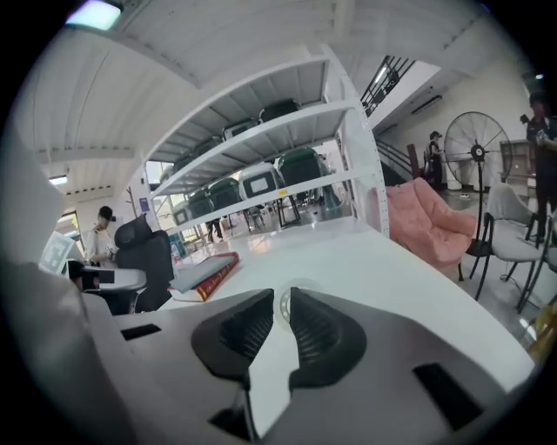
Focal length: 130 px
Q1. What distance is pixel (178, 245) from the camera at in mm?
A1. About 3588 mm

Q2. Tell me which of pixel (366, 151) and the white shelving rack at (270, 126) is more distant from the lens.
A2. Pixel (366, 151)

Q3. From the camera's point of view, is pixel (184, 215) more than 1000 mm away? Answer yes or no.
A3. Yes

